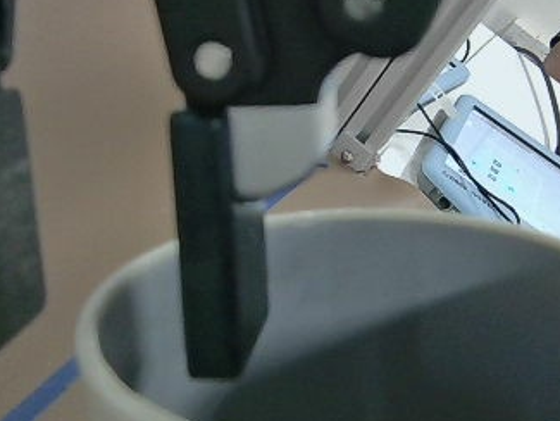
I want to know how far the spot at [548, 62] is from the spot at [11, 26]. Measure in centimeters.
about 142cm

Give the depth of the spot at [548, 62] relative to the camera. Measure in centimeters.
about 143cm

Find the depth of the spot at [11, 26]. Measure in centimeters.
about 14cm

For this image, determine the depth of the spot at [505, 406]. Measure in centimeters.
about 15cm

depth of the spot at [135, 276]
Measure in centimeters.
about 13cm

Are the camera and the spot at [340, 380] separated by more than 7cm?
yes

